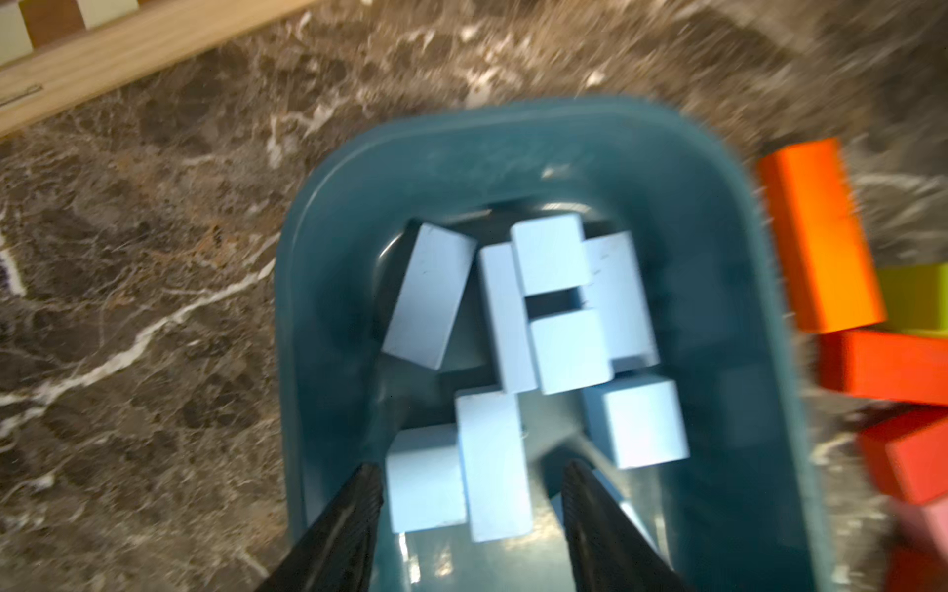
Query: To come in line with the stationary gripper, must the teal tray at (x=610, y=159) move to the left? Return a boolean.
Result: true
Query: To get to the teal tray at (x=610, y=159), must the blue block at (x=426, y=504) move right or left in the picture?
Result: right
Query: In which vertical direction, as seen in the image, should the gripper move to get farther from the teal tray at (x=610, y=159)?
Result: down
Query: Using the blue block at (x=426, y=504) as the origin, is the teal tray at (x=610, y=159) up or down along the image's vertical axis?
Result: up
